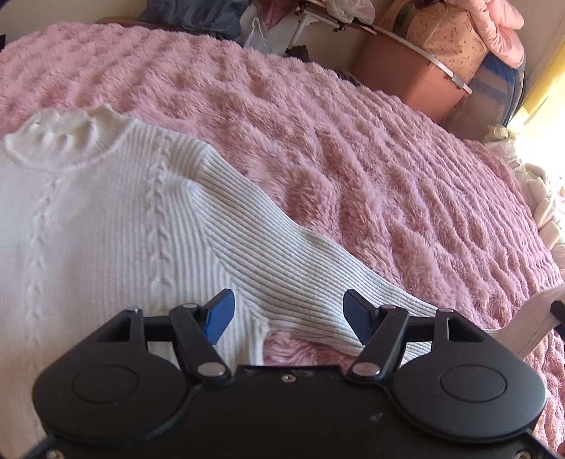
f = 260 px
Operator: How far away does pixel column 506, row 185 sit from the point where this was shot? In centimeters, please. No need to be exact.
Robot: Looks like 82 centimeters.
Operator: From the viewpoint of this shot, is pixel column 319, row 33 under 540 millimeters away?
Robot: no
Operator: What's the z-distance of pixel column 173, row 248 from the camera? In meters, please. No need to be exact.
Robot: Pixel column 173, row 248 sits about 0.17 meters away.
